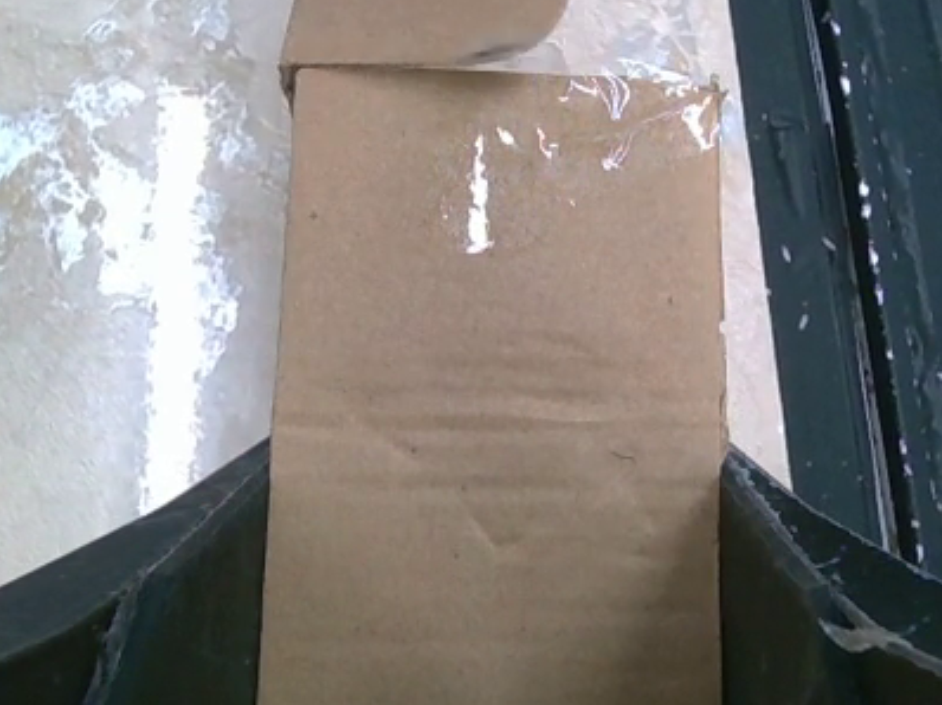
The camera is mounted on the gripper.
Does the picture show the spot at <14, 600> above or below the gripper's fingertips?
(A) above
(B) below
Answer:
(B)
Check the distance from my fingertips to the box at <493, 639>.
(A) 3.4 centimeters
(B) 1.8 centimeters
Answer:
(A)
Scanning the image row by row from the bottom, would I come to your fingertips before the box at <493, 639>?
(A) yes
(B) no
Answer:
(B)
